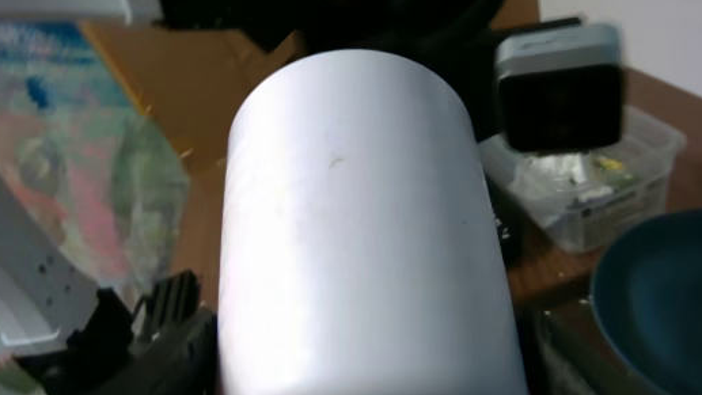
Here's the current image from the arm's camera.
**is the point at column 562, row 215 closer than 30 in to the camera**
Yes

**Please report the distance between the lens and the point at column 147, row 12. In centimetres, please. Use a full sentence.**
Seen from the camera, the point at column 147, row 12 lies at a depth of 20.3 cm.

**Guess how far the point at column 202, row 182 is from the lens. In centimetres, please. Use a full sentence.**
From the lens, the point at column 202, row 182 is about 91.5 cm away.

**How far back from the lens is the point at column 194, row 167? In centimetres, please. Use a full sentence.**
The point at column 194, row 167 sits 97.7 cm from the camera.

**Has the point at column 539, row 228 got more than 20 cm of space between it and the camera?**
Yes

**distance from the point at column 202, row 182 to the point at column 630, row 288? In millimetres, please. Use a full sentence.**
The point at column 202, row 182 and the point at column 630, row 288 sit about 776 mm from each other.

